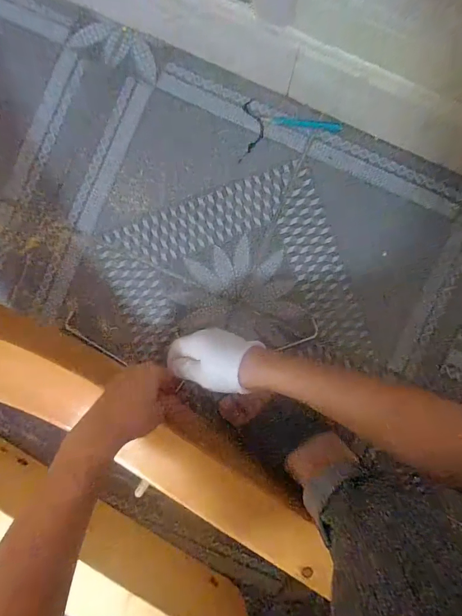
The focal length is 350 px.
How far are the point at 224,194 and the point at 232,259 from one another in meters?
0.09

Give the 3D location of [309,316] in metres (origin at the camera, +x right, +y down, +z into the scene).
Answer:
(0.112, 0.012, 0.504)

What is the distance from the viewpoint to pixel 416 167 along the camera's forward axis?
19.10 inches

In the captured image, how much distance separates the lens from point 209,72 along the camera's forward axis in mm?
490

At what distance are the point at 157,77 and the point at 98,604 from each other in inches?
26.82

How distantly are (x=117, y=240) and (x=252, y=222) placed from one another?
0.639 feet

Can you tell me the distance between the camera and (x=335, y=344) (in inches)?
19.73

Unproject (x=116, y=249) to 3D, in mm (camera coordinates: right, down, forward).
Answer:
(-164, -84, 506)

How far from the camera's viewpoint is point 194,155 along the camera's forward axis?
49.9 centimetres

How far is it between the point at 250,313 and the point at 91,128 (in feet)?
1.13

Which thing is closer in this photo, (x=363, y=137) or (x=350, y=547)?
(x=350, y=547)

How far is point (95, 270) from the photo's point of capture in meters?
0.51

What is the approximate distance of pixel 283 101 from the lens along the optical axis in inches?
19.41

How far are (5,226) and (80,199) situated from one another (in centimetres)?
11.5

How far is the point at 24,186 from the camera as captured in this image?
50.5cm

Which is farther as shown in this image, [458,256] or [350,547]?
[458,256]

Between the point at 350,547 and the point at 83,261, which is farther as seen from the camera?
the point at 83,261

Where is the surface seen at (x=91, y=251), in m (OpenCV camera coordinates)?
(-0.201, -0.081, 0.506)

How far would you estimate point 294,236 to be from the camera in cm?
49.9

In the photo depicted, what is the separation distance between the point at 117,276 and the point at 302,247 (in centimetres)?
26.8

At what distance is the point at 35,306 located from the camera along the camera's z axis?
505 mm
